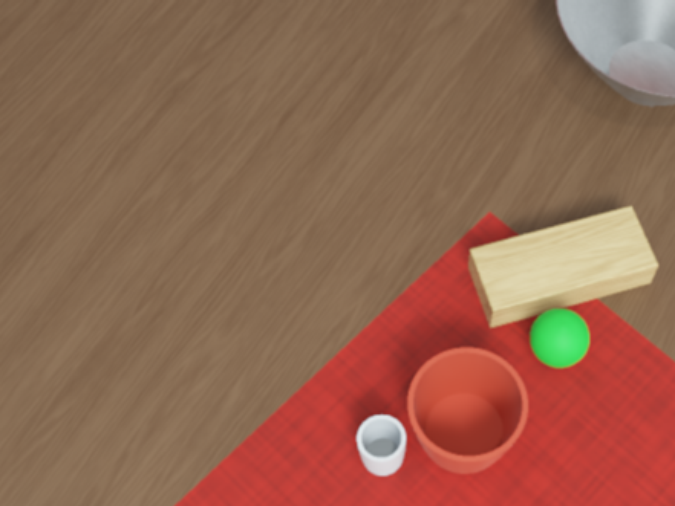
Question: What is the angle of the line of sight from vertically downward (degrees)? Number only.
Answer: 28

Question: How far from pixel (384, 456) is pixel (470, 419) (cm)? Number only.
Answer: 6.7

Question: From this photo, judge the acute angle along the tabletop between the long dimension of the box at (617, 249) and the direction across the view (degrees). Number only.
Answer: 15

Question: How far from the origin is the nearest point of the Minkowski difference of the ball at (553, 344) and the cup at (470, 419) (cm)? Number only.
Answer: 3.7

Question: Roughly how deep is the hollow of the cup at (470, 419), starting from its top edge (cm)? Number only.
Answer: 5.7

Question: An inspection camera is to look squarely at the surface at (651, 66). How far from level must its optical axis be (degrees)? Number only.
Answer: 90

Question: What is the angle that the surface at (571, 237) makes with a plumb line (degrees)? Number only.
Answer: 90

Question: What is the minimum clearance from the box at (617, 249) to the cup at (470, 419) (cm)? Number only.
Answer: 4.7

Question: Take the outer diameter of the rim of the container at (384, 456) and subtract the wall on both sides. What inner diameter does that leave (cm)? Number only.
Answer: 2.8

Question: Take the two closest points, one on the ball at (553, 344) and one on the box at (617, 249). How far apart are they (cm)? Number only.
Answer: 0.9

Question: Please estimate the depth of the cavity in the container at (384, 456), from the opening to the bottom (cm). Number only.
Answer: 3.7

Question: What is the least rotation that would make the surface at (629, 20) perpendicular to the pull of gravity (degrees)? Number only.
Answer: 56

